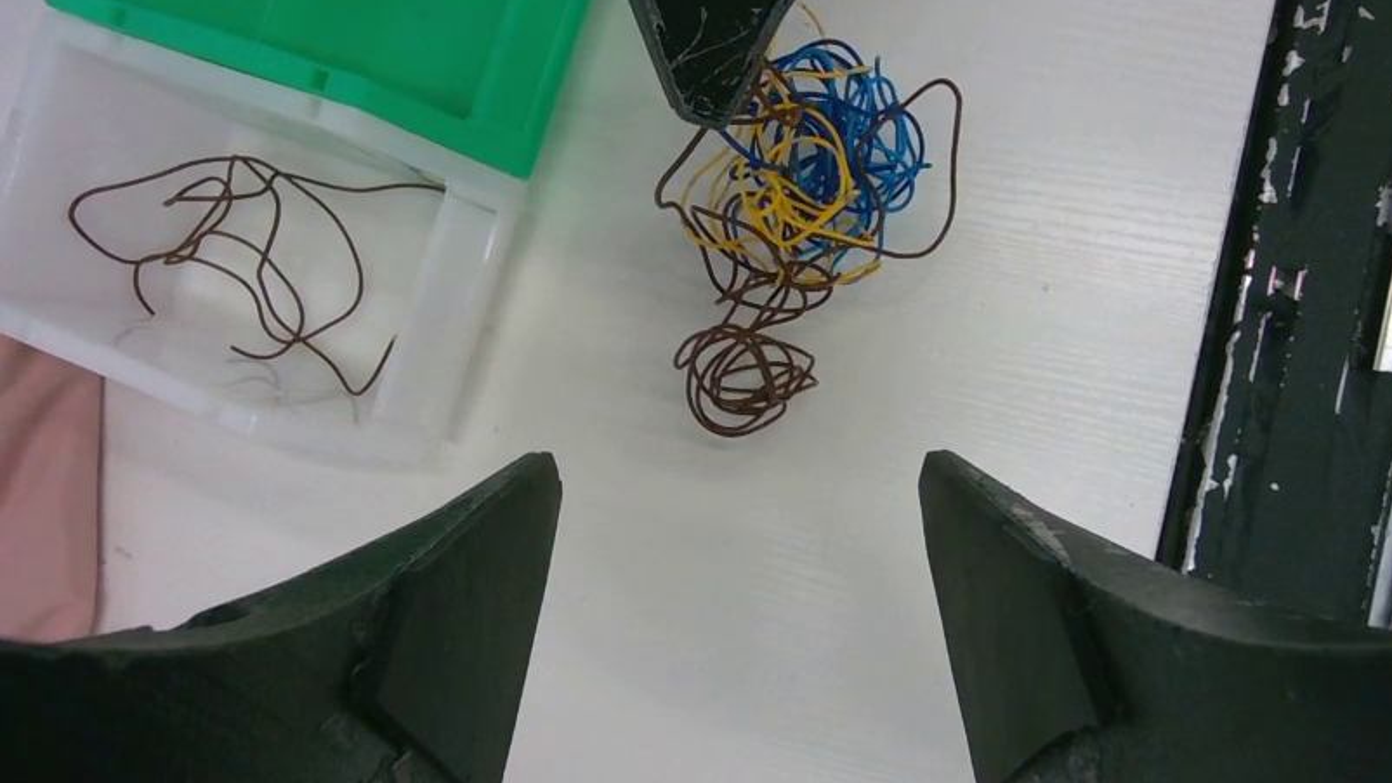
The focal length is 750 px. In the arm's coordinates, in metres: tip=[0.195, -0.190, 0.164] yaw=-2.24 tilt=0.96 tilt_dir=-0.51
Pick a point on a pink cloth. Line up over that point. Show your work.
Pink cloth: at (47, 391)
Where the gripper would land: (826, 440)
Error right in the image ≈ -0.350 m
Error up in the image ≈ 0.022 m
Image right, in the arm's axes = (cos(yaw), sin(yaw)) = (cos(-2.24), sin(-2.24)) = (-0.620, -0.784)
Image up, in the arm's axes = (-sin(yaw), cos(yaw)) = (0.784, -0.620)
Move = error right * image right + error up * image up = -0.350 * (-0.620, -0.784) + 0.022 * (0.784, -0.620) = (0.234, 0.261) m
Goal = tip + move = (0.195, -0.190) + (0.234, 0.261) = (0.429, 0.071) m
Distance to move = sqrt(0.234^2 + 0.261^2) = 0.351 m
Lined up before moving (within 0.02 m)? 0.351 >= 0.02, so no
